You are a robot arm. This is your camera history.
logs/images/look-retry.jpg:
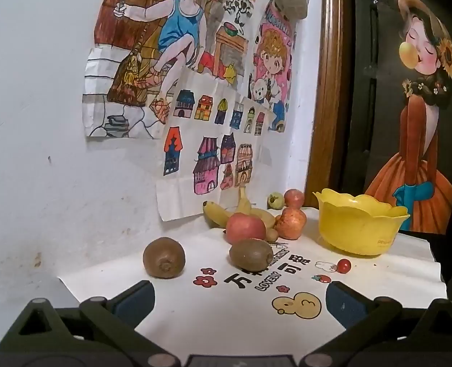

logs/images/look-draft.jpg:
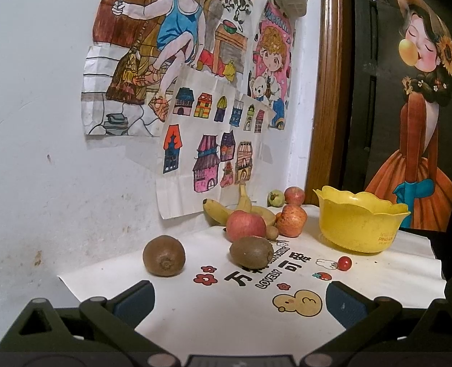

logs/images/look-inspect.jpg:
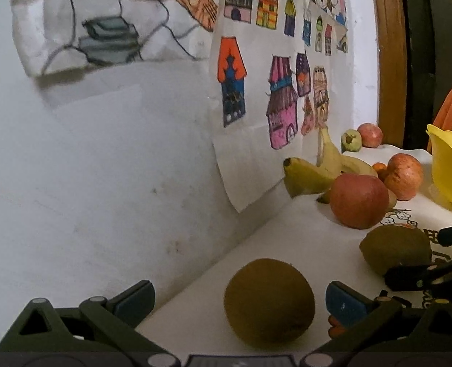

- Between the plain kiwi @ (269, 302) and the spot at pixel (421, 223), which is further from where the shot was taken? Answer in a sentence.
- When the spot at pixel (421, 223) and the plain kiwi @ (269, 302) are compared by camera distance, the farther is the spot at pixel (421, 223).
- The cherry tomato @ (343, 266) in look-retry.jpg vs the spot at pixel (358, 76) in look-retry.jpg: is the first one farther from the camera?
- nope
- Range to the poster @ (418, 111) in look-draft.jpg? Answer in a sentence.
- Measured from the camera, the poster @ (418, 111) in look-draft.jpg is 944 mm away.
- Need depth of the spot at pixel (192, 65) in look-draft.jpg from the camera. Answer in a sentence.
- Relative to the camera, the spot at pixel (192, 65) in look-draft.jpg sits at a depth of 435 mm.
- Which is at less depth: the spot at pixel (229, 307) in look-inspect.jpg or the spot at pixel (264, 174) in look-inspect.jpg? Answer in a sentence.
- For the spot at pixel (229, 307) in look-inspect.jpg versus the spot at pixel (264, 174) in look-inspect.jpg, closer to the camera is the spot at pixel (229, 307) in look-inspect.jpg.
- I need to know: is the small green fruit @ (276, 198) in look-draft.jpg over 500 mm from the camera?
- yep
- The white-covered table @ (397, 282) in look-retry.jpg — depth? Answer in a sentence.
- The white-covered table @ (397, 282) in look-retry.jpg sits 365 mm from the camera.
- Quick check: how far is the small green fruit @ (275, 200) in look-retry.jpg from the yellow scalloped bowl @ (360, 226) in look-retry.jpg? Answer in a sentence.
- In the real scene, the small green fruit @ (275, 200) in look-retry.jpg and the yellow scalloped bowl @ (360, 226) in look-retry.jpg are separated by 358 mm, point to point.
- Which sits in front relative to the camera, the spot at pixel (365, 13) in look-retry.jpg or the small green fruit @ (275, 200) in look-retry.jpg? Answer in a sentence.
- Comparing the spot at pixel (365, 13) in look-retry.jpg with the small green fruit @ (275, 200) in look-retry.jpg, the nearer to the camera is the small green fruit @ (275, 200) in look-retry.jpg.
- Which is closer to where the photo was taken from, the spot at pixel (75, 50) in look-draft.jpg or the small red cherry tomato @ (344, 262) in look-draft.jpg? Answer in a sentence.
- Of the small red cherry tomato @ (344, 262) in look-draft.jpg and the spot at pixel (75, 50) in look-draft.jpg, the one nearer the lens is the spot at pixel (75, 50) in look-draft.jpg.
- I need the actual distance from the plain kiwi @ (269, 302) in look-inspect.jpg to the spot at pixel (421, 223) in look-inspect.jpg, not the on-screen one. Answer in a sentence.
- The plain kiwi @ (269, 302) in look-inspect.jpg and the spot at pixel (421, 223) in look-inspect.jpg are 258 mm apart.
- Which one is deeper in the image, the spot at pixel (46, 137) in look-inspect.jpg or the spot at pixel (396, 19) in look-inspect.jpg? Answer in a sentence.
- In terms of distance to the camera, between the spot at pixel (396, 19) in look-inspect.jpg and the spot at pixel (46, 137) in look-inspect.jpg the larger belongs to the spot at pixel (396, 19) in look-inspect.jpg.
